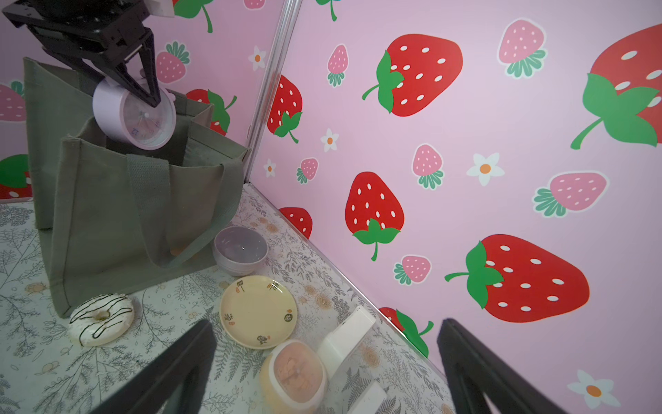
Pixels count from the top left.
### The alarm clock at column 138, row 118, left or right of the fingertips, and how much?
24.5 centimetres left.

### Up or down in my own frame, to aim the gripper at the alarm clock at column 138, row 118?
Up.

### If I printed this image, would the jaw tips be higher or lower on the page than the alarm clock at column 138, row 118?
Lower.

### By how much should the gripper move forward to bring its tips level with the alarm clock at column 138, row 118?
24.6 centimetres.

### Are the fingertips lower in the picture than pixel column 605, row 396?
No.

